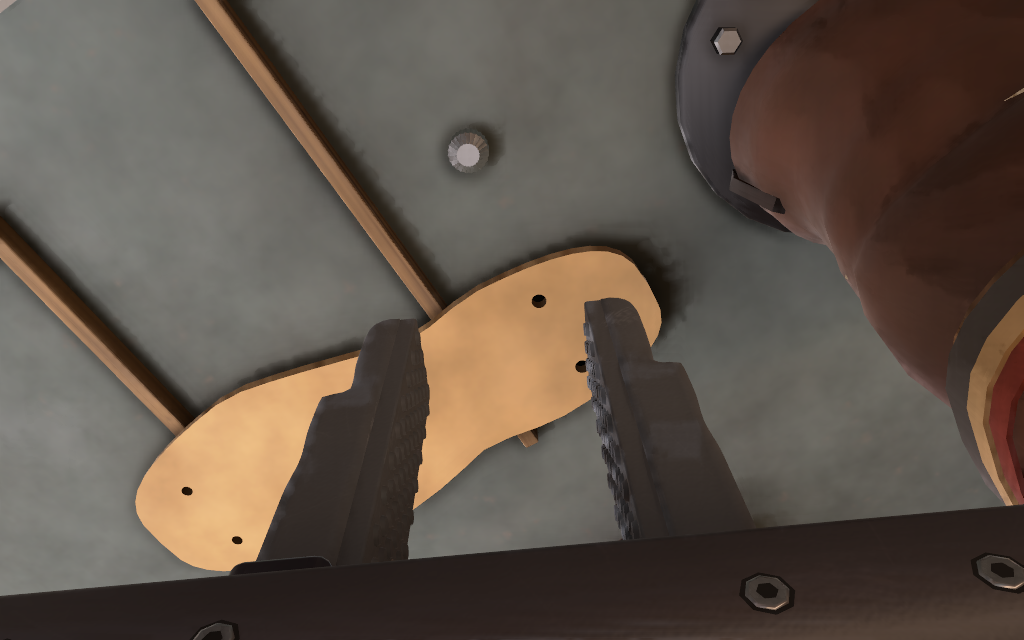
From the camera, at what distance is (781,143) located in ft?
0.831

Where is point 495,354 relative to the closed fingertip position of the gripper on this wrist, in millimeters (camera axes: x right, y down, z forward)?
(-7, 10, 208)

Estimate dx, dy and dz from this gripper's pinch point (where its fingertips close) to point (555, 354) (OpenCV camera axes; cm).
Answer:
(2.3, 1.1, 20.9)

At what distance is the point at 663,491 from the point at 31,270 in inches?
13.96

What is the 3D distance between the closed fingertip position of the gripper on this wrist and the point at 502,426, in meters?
0.231

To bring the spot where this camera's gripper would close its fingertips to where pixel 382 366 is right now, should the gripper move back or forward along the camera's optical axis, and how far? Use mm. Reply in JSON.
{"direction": "back", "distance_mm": 23}

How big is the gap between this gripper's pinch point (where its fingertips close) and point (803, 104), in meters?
0.147

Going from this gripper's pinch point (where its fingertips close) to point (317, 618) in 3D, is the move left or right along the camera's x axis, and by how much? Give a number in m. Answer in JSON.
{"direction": "left", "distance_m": 0.017}

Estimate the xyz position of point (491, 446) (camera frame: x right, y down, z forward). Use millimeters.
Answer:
(-11, 70, 418)

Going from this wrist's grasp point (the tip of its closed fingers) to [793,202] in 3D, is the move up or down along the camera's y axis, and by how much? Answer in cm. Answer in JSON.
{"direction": "up", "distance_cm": 4.6}

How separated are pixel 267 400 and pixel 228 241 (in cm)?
8.1

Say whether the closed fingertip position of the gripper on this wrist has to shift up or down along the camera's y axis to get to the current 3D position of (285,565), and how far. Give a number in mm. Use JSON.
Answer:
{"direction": "down", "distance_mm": 23}

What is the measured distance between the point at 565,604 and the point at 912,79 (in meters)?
0.194

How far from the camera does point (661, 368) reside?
0.129m

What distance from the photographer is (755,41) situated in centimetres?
31.5

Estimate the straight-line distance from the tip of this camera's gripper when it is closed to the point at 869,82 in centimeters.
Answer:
14.2

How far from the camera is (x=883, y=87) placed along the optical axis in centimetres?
21.5

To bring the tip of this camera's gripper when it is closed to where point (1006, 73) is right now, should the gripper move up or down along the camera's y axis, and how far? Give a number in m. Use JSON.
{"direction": "up", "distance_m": 0.067}

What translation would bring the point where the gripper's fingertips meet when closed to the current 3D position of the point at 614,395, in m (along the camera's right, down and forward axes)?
(0.018, 0.006, -0.039)

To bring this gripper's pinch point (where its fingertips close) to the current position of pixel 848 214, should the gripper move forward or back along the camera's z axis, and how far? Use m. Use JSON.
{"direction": "forward", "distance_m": 0.038}
